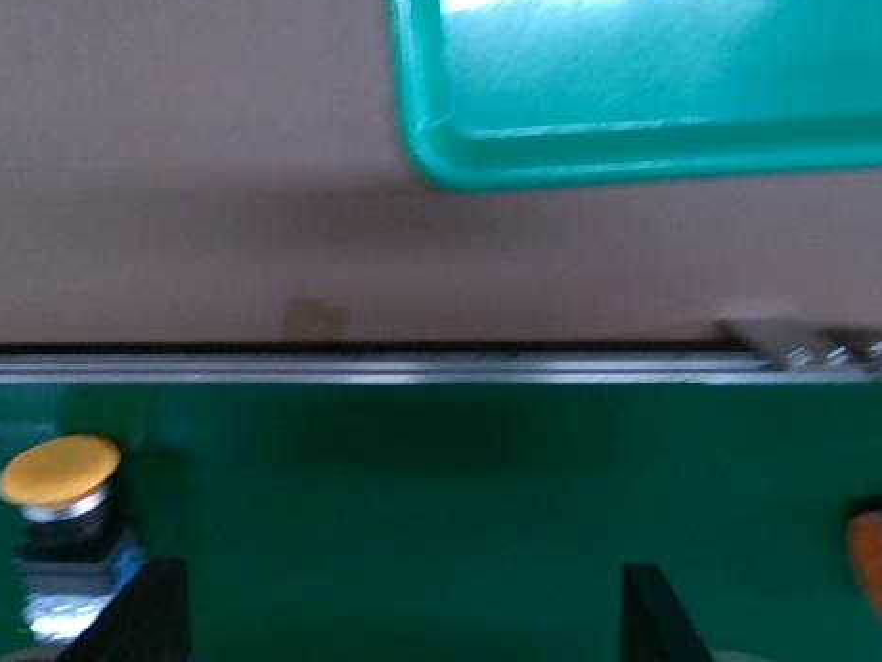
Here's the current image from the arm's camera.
> Is the yellow-orange button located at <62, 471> situated farther than 7.3 cm from the tips of the gripper's fingers, straight-line?
1) No 2) Yes
2) Yes
> Horizontal direction for moving the yellow-orange button to the green tray located at <615, 14>? (left/right)
1) left 2) right
2) right
> Should the yellow-orange button go down or up in the frame in order to reach the green tray located at <615, 14>?
1) up 2) down
1) up
